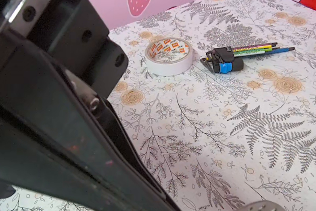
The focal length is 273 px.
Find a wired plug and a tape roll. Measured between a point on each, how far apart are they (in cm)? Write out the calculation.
Wired plug: pixel (224, 62), depth ≈ 47.9 cm
Tape roll: pixel (168, 56), depth ≈ 52.0 cm
Difference across the image ≈ 10.1 cm
Depth difference = 52.0 - 47.9 = 4.1 cm
Total distance = √(difference across the image² + depth difference²) = √(10.1² + 4.1²) = 10.9 cm
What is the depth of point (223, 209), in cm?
32.0
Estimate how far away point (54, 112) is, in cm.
9.1
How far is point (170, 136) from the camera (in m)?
0.404
